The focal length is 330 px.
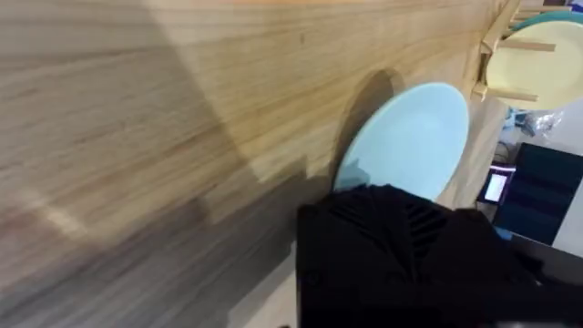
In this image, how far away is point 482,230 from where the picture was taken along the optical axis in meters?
0.151

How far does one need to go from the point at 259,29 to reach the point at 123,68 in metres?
0.049

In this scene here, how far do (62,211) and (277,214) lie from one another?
9.1 cm

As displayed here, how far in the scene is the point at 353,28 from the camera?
16.0 centimetres

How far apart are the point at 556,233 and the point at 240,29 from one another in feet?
9.072

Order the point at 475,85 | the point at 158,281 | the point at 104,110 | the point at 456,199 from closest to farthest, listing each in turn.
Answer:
the point at 104,110
the point at 158,281
the point at 475,85
the point at 456,199

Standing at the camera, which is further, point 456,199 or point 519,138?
point 519,138

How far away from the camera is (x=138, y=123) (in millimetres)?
88

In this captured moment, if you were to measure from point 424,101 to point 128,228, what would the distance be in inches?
6.46

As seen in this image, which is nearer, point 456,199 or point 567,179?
point 456,199

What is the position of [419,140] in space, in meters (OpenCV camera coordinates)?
(0.079, -0.016, 0.202)

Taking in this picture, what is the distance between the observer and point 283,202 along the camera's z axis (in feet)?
0.514

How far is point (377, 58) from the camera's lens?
0.189m

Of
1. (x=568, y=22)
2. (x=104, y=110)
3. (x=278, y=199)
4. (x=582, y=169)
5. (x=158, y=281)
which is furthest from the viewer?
(x=582, y=169)

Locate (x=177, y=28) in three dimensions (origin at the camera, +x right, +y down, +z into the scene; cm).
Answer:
(-3.0, -3.7, 8.9)

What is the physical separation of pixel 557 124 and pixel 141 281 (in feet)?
9.343

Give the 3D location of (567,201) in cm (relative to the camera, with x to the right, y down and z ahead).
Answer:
(179.3, 22.1, 213.1)

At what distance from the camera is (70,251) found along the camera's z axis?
0.275ft

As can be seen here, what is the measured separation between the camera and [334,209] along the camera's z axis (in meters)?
0.164

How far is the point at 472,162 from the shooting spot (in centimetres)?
65.7

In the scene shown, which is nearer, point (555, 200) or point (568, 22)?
point (568, 22)

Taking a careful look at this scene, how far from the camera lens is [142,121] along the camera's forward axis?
0.089 m

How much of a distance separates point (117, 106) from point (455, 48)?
12.55 inches
